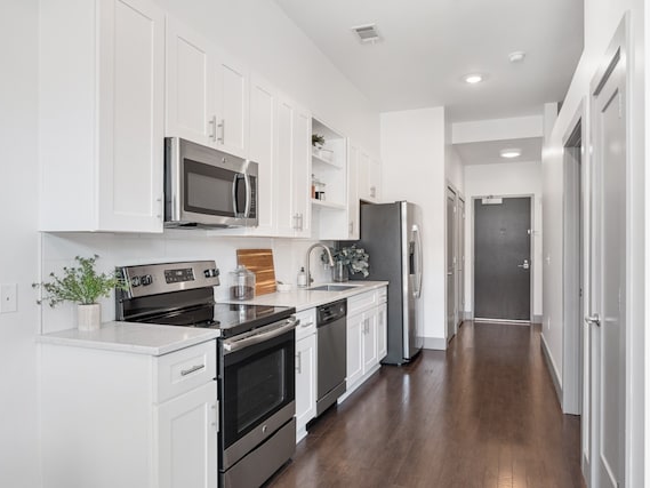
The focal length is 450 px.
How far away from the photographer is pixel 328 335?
3.29 metres

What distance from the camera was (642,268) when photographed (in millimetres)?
1356

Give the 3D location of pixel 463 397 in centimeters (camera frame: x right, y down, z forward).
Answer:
(118, 131, 385)

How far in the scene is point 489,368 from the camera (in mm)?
4749

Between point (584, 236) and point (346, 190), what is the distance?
2.26 m

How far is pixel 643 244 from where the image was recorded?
1345mm

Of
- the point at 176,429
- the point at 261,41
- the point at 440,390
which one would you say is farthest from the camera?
the point at 440,390

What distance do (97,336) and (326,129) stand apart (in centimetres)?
282

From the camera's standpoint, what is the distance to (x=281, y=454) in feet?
8.28

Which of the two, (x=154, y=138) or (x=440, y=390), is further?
(x=440, y=390)

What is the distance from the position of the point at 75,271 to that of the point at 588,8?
9.83 feet

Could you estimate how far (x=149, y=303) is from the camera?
91.3 inches

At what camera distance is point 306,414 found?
297 centimetres

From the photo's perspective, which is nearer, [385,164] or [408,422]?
[408,422]

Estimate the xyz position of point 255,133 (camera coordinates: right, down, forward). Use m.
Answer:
(-0.43, -0.68, 2.81)

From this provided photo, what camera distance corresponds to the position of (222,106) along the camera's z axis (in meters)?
2.49

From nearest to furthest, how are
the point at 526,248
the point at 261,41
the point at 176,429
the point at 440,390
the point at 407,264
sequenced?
the point at 176,429, the point at 261,41, the point at 440,390, the point at 407,264, the point at 526,248

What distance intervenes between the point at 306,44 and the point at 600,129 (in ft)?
8.17

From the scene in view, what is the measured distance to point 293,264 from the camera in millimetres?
3930

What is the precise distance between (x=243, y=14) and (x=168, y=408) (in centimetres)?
246

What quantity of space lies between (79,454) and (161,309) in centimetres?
77

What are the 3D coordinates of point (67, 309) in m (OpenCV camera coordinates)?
(-1.12, 0.28, 2.00)

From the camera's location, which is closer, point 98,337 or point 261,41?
point 98,337
